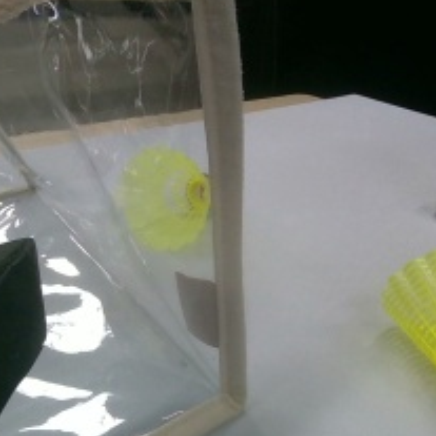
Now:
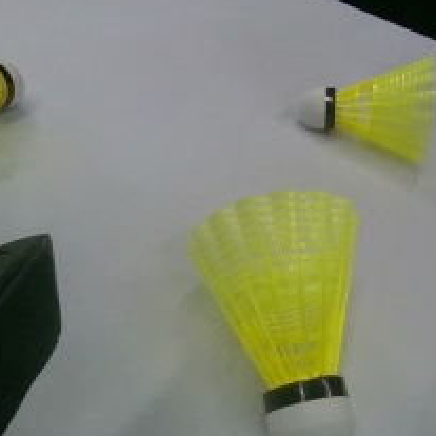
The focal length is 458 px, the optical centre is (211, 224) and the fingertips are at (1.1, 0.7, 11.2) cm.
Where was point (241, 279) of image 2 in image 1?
out of view
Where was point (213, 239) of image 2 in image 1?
[408, 282]
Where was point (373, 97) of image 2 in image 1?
out of view
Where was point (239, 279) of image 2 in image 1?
[434, 309]
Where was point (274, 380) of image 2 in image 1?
out of view
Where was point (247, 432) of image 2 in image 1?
out of view
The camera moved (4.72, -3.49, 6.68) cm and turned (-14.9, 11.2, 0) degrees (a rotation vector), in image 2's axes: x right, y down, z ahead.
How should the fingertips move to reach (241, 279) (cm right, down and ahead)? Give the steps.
Match in image 1: out of view, so can't triangulate
Depth ≈ 14.8 cm
Right of the camera = (x - centre x) · depth / focal length = (241 - 211) · 14.8 / 458 = 1.0 cm
Down from the camera = (y - centre y) · depth / focal length = (279 - 224) · 14.8 / 458 = 1.8 cm
From the fingertips = (right, down, depth) - fingertips = (1.0, 1.8, 14.8) - (1.1, 0.7, 11.2) = (-0.1, 1.1, 3.6) cm
Would the fingertips close on that exact spot? no
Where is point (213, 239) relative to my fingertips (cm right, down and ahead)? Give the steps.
Match in image 1: (408, 282)
Lens distortion: small
Corrected for the turn = (408, 282) rotated by (14.9, -11.2, 0) degrees = (309, 162)
Disparity in x = 309 - 213 = 96 px
Pixels from centre = 309 - 211 = 98 px
Depth = (focal length · move right - pixels from centre · move ahead) / disparity = (458 · 4.72 - 98 · 6.68) / 96 = (2161.76 - 654.64) / 96 = 1507.12 / 96 = 15.7 cm
Right of the camera = (x - centre x) · depth / focal length = (213 - 211) · 15.7 / 458 = 0.1 cm
Down from the camera = (y - centre y) · depth / focal length = (239 - 224) · 15.7 / 458 = 0.5 cm
From the fingertips = (right, down, depth) - fingertips = (0.1, 0.5, 15.7) - (1.1, 0.7, 11.2) = (-1.0, -0.2, 4.5) cm
Would the fingertips close on that exact spot? no
